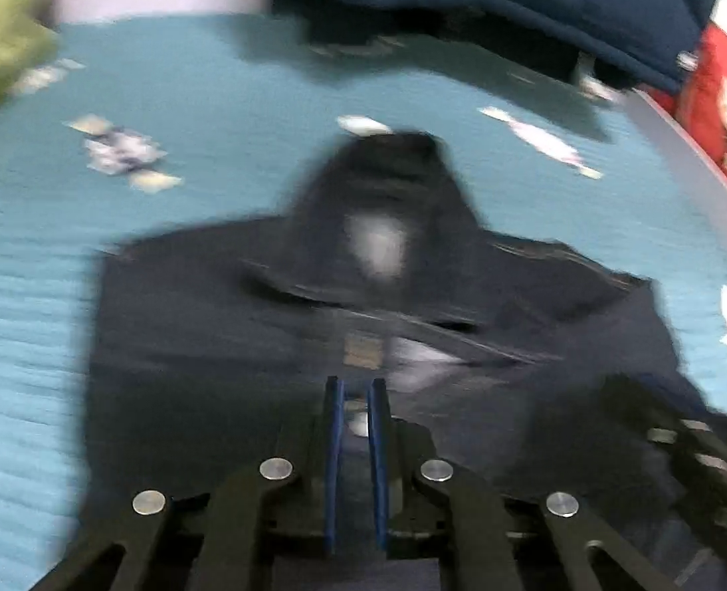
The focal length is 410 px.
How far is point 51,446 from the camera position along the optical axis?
0.171m

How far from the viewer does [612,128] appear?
1.971ft

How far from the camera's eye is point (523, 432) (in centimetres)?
22.4

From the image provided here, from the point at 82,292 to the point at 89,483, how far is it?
0.424ft

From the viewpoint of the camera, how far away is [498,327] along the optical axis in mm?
272

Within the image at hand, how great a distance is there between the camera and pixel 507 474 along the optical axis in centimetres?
20.8

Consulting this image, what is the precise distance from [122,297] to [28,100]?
1.295 feet

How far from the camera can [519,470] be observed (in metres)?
0.210

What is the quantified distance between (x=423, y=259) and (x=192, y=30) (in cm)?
55.7

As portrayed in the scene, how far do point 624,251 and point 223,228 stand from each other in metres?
0.417

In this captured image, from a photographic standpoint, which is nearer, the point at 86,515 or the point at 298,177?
the point at 86,515

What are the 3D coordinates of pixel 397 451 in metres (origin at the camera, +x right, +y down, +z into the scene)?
(0.008, 0.035, 0.087)

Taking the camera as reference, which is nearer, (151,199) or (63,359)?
(63,359)

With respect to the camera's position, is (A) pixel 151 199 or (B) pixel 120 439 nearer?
(B) pixel 120 439

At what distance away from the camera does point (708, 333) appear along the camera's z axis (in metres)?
0.358

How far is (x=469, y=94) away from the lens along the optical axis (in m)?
0.528

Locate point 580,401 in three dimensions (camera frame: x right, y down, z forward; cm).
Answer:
(14.6, 7.1, 24.2)
